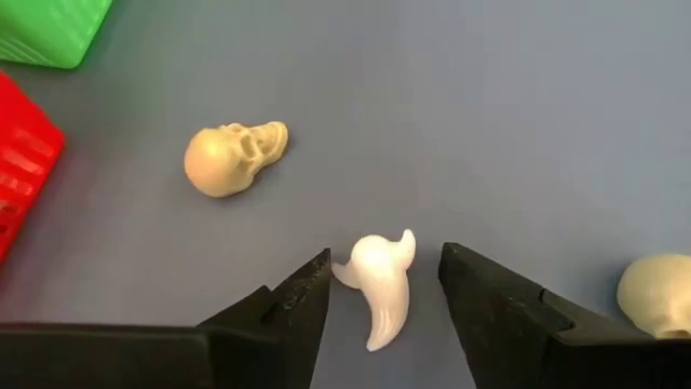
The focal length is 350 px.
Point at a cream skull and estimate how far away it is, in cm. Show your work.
Pixel: (233, 159)
Opposite edges: (183, 162), (280, 157)
Size in the image = sqrt((280 - 183)^2 + (162 - 157)^2) = 97 px
Physical size: about 3.1 cm
Distance = focal length * physical size / size in the image = 350 * 3.1 / 97 = 11.2 cm
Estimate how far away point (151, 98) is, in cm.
14.1
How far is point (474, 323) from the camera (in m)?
0.083
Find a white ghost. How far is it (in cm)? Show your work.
Pixel: (380, 291)
Opposite edges: (366, 237), (404, 322)
Size in the image = sqrt((404 - 366)^2 + (322 - 237)^2) = 93 px
Physical size: about 2.8 cm
Distance = focal length * physical size / size in the image = 350 * 2.8 / 93 = 10.5 cm
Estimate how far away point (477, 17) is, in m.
0.148
